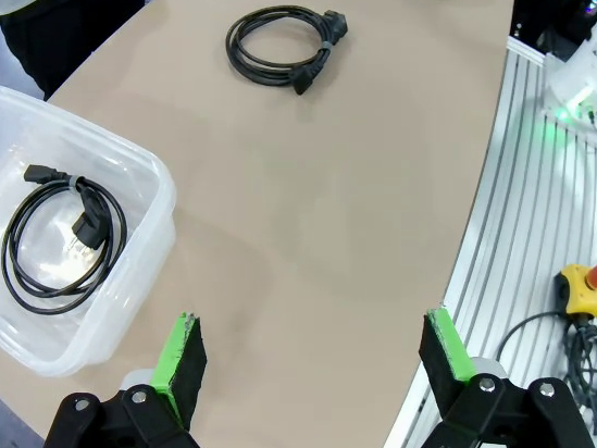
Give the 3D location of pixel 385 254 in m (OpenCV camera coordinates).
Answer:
(0.094, 0.034, 0.419)

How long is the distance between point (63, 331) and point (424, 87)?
55.4 centimetres

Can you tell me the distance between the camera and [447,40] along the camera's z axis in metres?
0.57

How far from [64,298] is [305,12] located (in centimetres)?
50.3

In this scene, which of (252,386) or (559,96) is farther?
(559,96)

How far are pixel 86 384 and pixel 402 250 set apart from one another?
36.9cm

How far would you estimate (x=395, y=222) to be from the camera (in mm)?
436

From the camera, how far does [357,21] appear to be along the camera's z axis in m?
0.57

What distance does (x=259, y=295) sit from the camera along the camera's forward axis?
1.291 feet

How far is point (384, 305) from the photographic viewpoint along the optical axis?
1.303 feet

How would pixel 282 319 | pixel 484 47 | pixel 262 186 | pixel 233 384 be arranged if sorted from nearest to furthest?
pixel 233 384 < pixel 282 319 < pixel 262 186 < pixel 484 47

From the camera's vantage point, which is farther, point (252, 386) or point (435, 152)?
point (435, 152)

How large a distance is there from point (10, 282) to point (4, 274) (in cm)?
2.1

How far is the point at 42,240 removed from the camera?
38.9 cm

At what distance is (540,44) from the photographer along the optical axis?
1685 mm

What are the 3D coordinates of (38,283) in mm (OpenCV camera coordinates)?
(-276, 63, 352)

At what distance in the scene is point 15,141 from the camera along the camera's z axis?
42.4cm

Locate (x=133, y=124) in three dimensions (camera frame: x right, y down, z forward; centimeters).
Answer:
(-21.5, -12.8, 47.1)

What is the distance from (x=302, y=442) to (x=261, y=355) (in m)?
0.10

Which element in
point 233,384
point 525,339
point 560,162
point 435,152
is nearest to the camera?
point 233,384

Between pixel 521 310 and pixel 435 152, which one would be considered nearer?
pixel 435 152

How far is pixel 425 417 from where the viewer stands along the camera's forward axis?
1.588 ft

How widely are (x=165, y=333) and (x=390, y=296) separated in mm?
235
